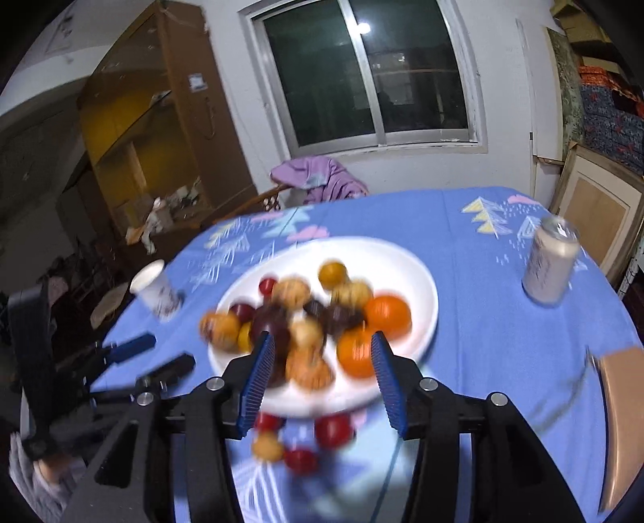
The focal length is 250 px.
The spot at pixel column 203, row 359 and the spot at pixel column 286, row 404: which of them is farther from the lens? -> spot at pixel column 203, row 359
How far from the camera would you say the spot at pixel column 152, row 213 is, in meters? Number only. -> 1.15
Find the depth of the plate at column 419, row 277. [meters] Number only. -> 0.26
